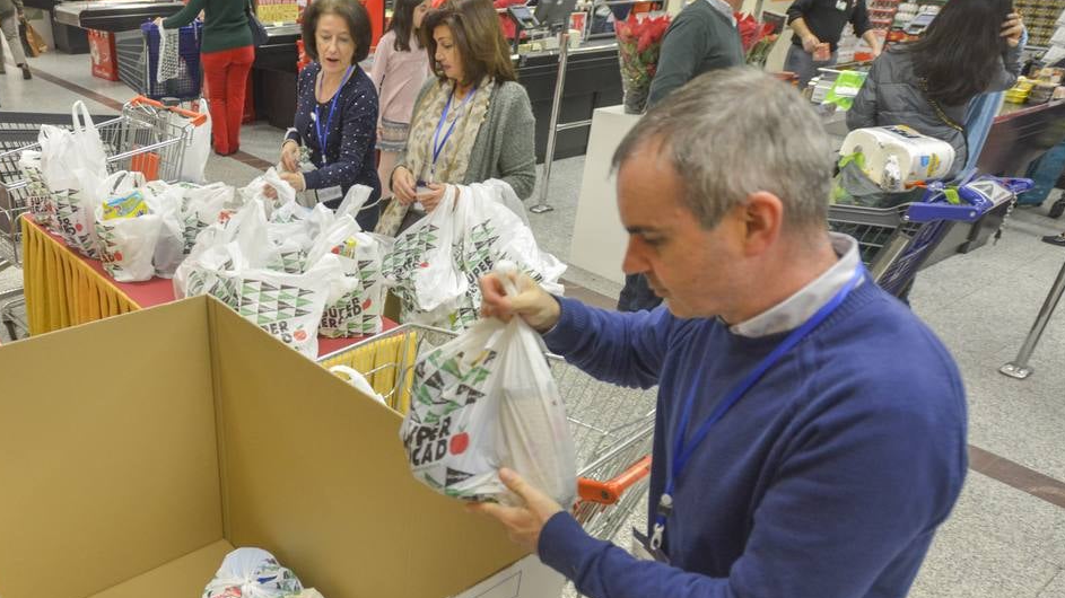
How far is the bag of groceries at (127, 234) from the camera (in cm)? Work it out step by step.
Endpoints: (127, 171), (127, 282)
Real size ~ 33.5 cm
Size in pixels = 282 - 171 = 111 px
Focal length ~ 810 px
Distance from the camera = focal length * real size / size in pixels = 810 * 33.5 / 111 = 244.5 cm
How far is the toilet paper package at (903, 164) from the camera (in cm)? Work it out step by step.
Endpoints: (838, 159), (955, 159)
Real size ~ 38.8 cm
Size in pixels = 955 - 838 = 117 px
Distance from the camera = focal length * real size / size in pixels = 810 * 38.8 / 117 = 268.6 cm
